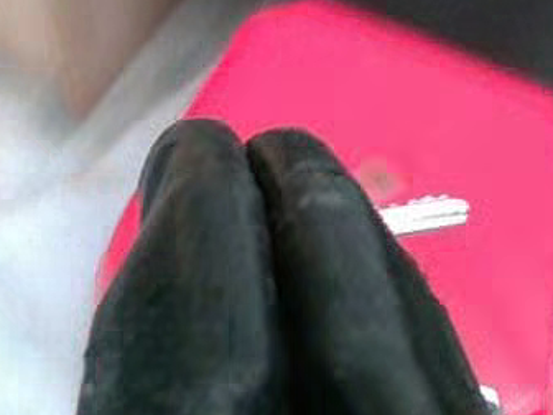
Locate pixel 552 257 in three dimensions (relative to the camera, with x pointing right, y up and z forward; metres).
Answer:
(0.156, -0.028, 0.389)

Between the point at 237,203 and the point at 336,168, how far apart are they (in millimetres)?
16

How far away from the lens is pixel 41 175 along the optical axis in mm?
872

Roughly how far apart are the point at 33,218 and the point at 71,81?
18.8 cm

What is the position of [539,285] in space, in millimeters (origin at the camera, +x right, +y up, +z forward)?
(145, -42, 380)

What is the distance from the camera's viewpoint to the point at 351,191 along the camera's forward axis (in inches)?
2.80

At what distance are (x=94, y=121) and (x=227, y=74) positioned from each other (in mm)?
482

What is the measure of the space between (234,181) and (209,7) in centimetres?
84.8

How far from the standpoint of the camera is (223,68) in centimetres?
46.2

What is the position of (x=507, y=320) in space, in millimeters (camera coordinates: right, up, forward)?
(124, -60, 370)

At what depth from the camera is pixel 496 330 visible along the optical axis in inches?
14.47

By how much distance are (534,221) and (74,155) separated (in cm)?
65.8

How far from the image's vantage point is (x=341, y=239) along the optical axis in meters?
0.064

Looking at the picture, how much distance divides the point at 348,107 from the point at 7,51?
0.494 metres

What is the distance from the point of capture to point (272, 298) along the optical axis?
0.061 m

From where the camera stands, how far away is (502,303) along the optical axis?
37.5 centimetres

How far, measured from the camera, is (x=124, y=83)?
36.30 inches

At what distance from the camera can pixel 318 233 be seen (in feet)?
0.214
